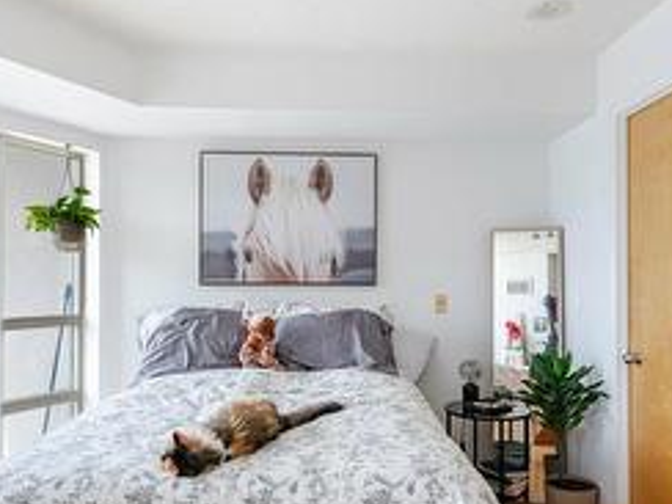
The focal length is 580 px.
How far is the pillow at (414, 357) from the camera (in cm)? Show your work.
Edges: (414, 328), (414, 383)
Actual span ≈ 32.9 cm
Span in the image = 383 - 328 = 55 px
Depth = focal length × actual span / span in the image = 580 × 32.9 / 55 = 346.9 cm
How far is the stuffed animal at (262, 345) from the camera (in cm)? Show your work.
Edges: (259, 314), (260, 368)
Actual span ≈ 27.6 cm
Span in the image = √((260 - 259)² + (368 - 314)²) = 54 px
Depth = focal length × actual span / span in the image = 580 × 27.6 / 54 = 296.4 cm
